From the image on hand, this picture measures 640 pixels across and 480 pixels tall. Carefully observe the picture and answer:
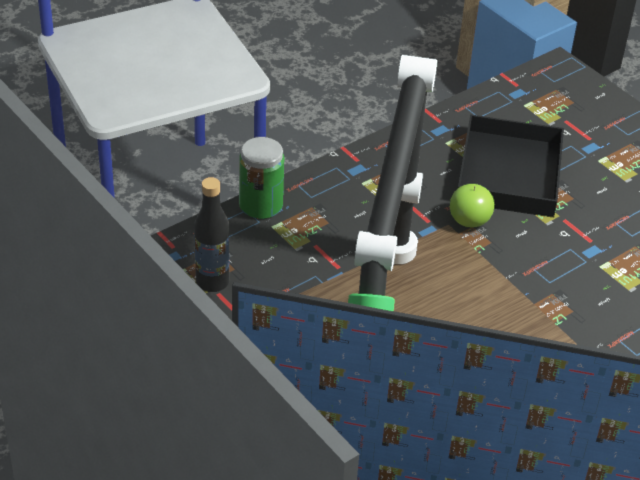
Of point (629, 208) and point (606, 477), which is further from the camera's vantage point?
point (629, 208)

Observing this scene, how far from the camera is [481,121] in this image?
2841mm

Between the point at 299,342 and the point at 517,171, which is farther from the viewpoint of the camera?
the point at 517,171

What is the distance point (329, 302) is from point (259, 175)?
2.434ft

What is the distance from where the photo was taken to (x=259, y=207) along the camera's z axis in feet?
8.61

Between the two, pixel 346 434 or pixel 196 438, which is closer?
pixel 196 438

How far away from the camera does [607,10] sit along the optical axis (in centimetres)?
391.8

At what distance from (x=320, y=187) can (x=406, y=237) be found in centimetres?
25.1

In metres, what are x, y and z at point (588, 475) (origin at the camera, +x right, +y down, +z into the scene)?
(0.379, 0.332, 1.989)

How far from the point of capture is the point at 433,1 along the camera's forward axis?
4.32m

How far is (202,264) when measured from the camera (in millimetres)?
2464

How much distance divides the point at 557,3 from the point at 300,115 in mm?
755

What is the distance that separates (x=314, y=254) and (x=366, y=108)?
1.40 metres

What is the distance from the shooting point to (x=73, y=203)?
187.3 cm

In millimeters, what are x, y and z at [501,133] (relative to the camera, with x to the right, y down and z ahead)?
(367, -215, 2853)

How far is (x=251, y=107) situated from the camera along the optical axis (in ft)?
12.80

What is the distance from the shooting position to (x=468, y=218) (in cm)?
261.3

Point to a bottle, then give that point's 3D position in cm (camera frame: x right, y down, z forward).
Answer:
[211, 240], at (-18.6, 0.1, 241.9)
